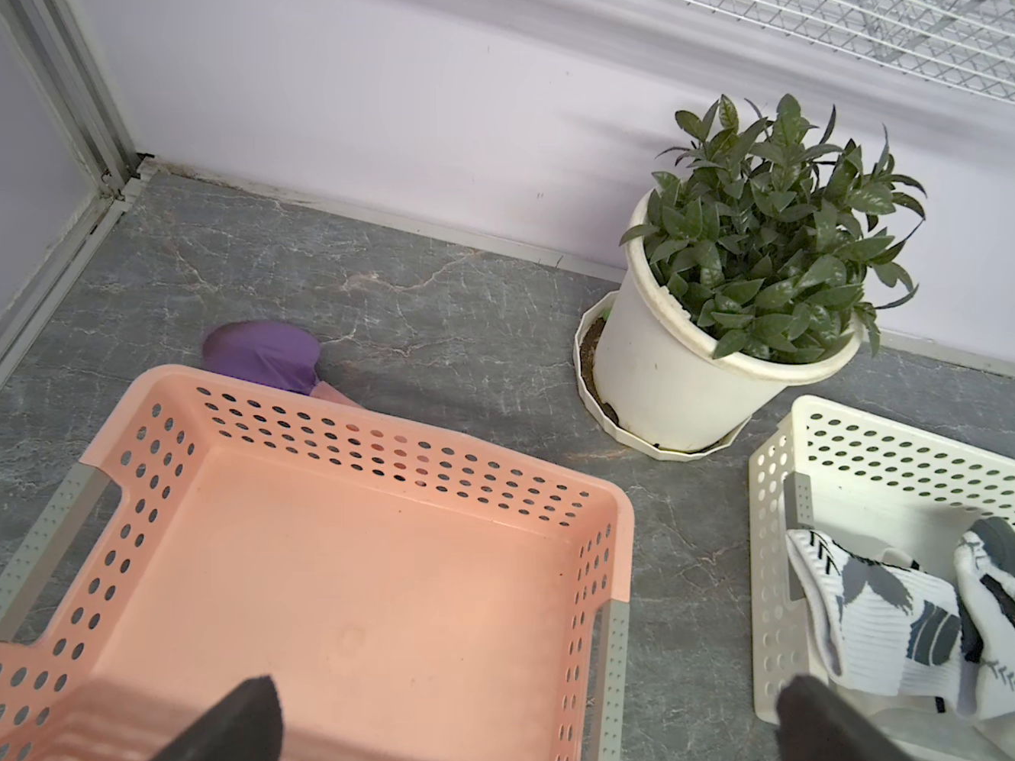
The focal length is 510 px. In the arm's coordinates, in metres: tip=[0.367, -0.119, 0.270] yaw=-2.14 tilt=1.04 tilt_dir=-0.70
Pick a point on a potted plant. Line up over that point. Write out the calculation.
Potted plant: at (758, 240)
Going straight down, the gripper lands at: (428, 742)
Error right in the image ≈ 0.172 m
Error up in the image ≈ 0.253 m
Image right, in the arm's axes = (cos(yaw), sin(yaw)) = (cos(-2.14), sin(-2.14)) = (-0.539, -0.842)
Image up, in the arm's axes = (-sin(yaw), cos(yaw)) = (0.842, -0.539)
Move = error right × image right + error up × image up = 0.172 × (-0.539, -0.842) + 0.253 × (0.842, -0.539) = (0.120, -0.281) m
Goal = tip + move = (0.367, -0.119) + (0.120, -0.281) = (0.487, -0.400) m
Distance to move = √(0.120² + (-0.281)²) = 0.306 m
Already lined up (within 0.02 m)? 0.306 ≥ 0.02, so no
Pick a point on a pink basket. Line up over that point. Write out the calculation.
Pink basket: at (336, 549)
Going straight down, the gripper lands at: (428, 742)
Error right in the image ≈ -0.071 m
Error up in the image ≈ 0.105 m
Image right, in the arm's axes = (cos(yaw), sin(yaw)) = (cos(-2.14), sin(-2.14)) = (-0.539, -0.842)
Image up, in the arm's axes = (-sin(yaw), cos(yaw)) = (0.842, -0.539)
Move = error right × image right + error up × image up = -0.071 × (-0.539, -0.842) + 0.105 × (0.842, -0.539) = (0.127, 0.003) m
Goal = tip + move = (0.367, -0.119) + (0.127, 0.003) = (0.494, -0.116) m
Distance to move = √(0.127² + 0.003²) = 0.127 m
Already lined up (within 0.02 m)? 0.127 ≥ 0.02, so no
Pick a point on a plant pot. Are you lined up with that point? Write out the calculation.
Plant pot: at (677, 396)
Going straight down, the gripper lands at: (428, 742)
Error right in the image ≈ 0.151 m
Error up in the image ≈ 0.196 m
Image right, in the arm's axes = (cos(yaw), sin(yaw)) = (cos(-2.14), sin(-2.14)) = (-0.539, -0.842)
Image up, in the arm's axes = (-sin(yaw), cos(yaw)) = (0.842, -0.539)
Move = error right × image right + error up × image up = 0.151 × (-0.539, -0.842) + 0.196 × (0.842, -0.539) = (0.084, -0.233) m
Goal = tip + move = (0.367, -0.119) + (0.084, -0.233) = (0.451, -0.352) m
Distance to move = √(0.084² + (-0.233)²) = 0.248 m
Lined up (within 0.02 m)? 0.248 ≥ 0.02, so no
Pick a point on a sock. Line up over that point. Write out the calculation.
Sock: at (886, 612)
Going straight down, the gripper lands at: (428, 742)
Error right in the image ≈ 0.288 m
Error up in the image ≈ 0.069 m
Image right, in the arm's axes = (cos(yaw), sin(yaw)) = (cos(-2.14), sin(-2.14)) = (-0.539, -0.842)
Image up, in the arm's axes = (-sin(yaw), cos(yaw)) = (0.842, -0.539)
Move = error right × image right + error up × image up = 0.288 × (-0.539, -0.842) + 0.069 × (0.842, -0.539) = (-0.097, -0.280) m
Goal = tip + move = (0.367, -0.119) + (-0.097, -0.280) = (0.270, -0.399) m
Distance to move = √((-0.097)² + (-0.280)²) = 0.296 m
Already lined up (within 0.02 m)? 0.296 ≥ 0.02, so no
